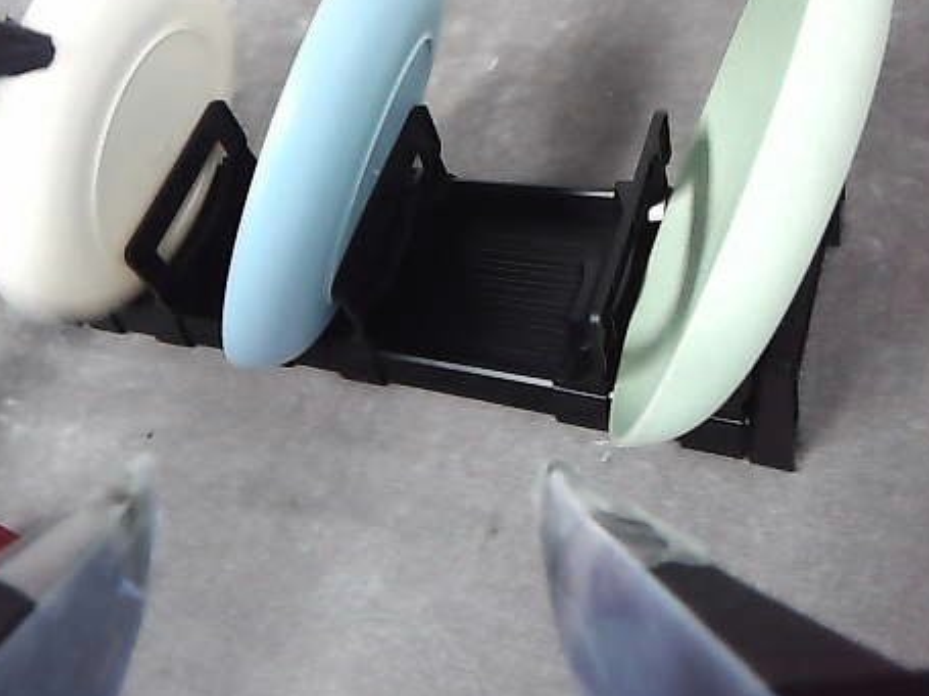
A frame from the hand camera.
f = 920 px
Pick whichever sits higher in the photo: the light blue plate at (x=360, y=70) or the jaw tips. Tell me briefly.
In the photo, the light blue plate at (x=360, y=70) appears higher than the jaw tips.
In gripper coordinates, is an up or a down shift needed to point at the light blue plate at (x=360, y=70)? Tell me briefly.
Move the gripper up.
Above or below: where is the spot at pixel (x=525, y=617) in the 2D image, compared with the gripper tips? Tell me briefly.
In the 2D image, the spot at pixel (x=525, y=617) is below the gripper tips.
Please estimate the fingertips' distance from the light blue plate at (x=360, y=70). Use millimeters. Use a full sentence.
Distance from the claw tips to the light blue plate is estimated at 201 millimetres.
